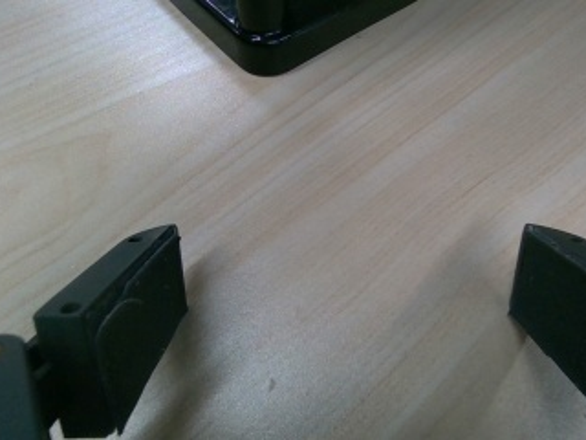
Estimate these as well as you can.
Input: I want to know how far point (196, 87) is from the camera.
Output: Looks like 139 millimeters.
Input: How far away does point (66, 98) sit from the point where this was shot?
Output: Depth: 138 millimeters.
Input: Going by depth from the camera, is point (297, 176) the nearer one relative to point (328, 356)? (Y/N)
Output: N
Input: Is point (15, 153) nearer the camera than point (123, 301) is? (Y/N)
Output: N
Input: What's the distance between point (66, 98) and point (297, 176)?
Output: approx 85 millimeters
Input: Distance between point (97, 176) and point (328, 356) please
Output: Estimated: 86 millimeters.
Input: Distance from camera to point (97, 176): does it exceed 85 millimeters? (Y/N)
Output: Y
